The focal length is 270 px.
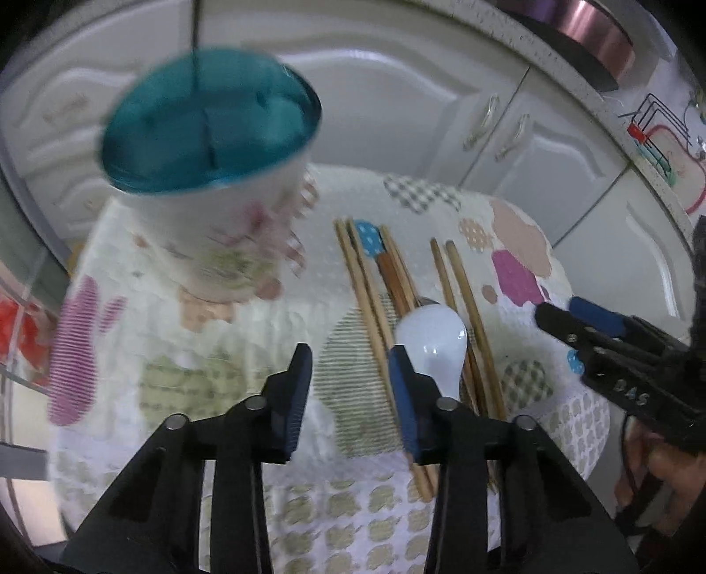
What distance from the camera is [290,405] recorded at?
8.1cm

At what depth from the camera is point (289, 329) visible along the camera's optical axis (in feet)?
0.596

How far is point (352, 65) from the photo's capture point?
0.250 meters

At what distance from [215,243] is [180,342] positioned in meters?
0.088

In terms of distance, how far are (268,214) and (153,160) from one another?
0.088 meters

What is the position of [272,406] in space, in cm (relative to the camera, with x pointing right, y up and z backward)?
(-2.5, -3.8, -8.0)

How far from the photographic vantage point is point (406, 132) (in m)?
0.345

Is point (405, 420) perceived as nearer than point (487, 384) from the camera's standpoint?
Yes

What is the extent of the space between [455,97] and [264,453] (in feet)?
1.390

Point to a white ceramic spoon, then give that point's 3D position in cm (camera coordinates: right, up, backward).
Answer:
(435,348), at (5.6, -3.9, -16.7)

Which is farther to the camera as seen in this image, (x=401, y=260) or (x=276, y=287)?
(x=401, y=260)

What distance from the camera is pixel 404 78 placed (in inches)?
10.58

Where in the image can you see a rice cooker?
[587, 31]

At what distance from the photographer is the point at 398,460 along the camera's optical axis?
15.1cm

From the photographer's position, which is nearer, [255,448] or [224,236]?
[255,448]

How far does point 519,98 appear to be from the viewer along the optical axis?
0.274 metres

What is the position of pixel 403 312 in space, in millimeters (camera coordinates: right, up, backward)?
(42, -18, -203)

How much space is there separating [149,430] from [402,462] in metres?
0.166

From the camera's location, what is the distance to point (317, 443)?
5.78 inches
